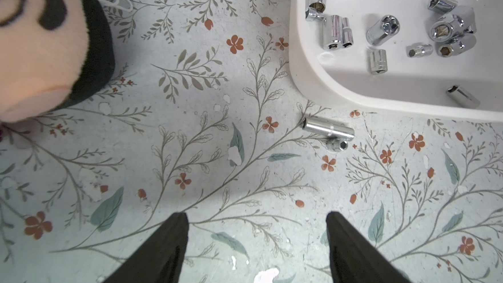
how far should the hand go to the side and up or down to be in front of the plush doll
Use cm. Answer in JSON. Positive means left and up. -> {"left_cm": 10.9, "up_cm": 7.5}
What distance separates the plush doll from the camera? Use cm. Answer in JSON. -> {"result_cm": 10.2}
